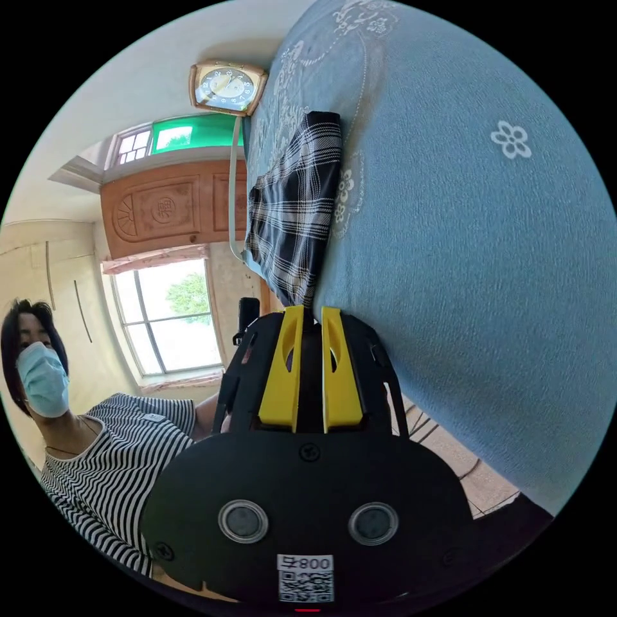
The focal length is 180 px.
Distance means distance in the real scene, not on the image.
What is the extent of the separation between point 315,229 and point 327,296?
62mm

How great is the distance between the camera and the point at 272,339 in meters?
0.091

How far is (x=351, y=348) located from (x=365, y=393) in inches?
0.98

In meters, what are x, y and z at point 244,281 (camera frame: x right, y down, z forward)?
(-0.939, -0.475, 2.473)

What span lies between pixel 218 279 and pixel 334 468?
8.679ft

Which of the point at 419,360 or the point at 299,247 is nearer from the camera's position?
the point at 419,360

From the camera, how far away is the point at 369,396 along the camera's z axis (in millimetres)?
66

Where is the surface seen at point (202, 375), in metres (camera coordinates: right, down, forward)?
(-1.864, 1.044, 2.705)

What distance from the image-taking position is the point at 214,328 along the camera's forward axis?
258.6 cm

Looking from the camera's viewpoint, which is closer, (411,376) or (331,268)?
(411,376)

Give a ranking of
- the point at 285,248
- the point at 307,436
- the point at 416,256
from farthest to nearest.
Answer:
the point at 285,248 → the point at 416,256 → the point at 307,436

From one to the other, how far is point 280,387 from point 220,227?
1.800 metres

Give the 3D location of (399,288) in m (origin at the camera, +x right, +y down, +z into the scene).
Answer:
(0.047, -0.014, 0.088)

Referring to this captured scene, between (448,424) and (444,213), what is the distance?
0.100 m

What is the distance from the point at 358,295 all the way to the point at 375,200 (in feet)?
0.208

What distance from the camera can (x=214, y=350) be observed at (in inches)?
112.57

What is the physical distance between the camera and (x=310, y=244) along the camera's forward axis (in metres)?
0.162

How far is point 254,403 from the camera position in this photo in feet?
0.207

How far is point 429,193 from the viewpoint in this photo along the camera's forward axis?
0.203 ft

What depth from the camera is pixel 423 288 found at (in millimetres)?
75

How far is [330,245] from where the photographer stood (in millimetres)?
150

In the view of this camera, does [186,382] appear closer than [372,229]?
No

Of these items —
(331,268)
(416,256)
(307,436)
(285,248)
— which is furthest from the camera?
(285,248)
